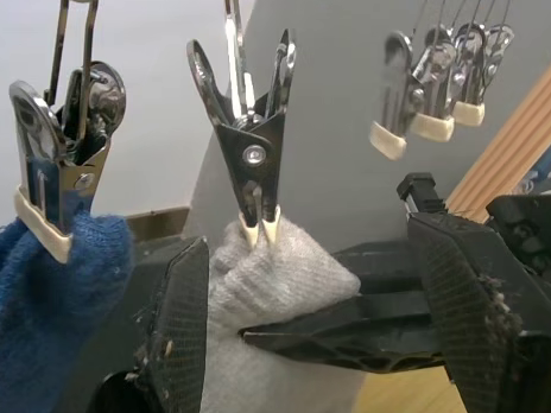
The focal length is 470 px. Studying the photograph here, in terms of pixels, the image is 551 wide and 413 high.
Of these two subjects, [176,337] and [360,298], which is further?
[360,298]

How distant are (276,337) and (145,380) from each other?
0.209 ft

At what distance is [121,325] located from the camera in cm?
7.2

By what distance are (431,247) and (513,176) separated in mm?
389

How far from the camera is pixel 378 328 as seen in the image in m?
0.121

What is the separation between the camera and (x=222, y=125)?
0.348ft

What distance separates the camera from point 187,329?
0.081 metres

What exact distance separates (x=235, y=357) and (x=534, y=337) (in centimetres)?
8.2

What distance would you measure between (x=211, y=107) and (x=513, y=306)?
0.074m

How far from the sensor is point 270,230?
0.396 ft

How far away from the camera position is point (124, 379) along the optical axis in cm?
6.3

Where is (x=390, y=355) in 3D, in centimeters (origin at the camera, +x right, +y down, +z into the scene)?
(3.1, 3.9, 12.2)

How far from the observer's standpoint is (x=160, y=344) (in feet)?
0.222

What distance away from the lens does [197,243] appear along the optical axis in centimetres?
10.0

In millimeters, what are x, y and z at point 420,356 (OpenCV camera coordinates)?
(40, 41, 126)

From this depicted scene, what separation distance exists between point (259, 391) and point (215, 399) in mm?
13

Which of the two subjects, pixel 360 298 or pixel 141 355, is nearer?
pixel 141 355

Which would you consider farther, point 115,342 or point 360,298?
point 360,298

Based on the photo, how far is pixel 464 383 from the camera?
79mm

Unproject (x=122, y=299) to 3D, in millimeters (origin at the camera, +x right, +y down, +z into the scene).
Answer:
(-26, 16, 78)

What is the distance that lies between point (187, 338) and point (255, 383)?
57 mm
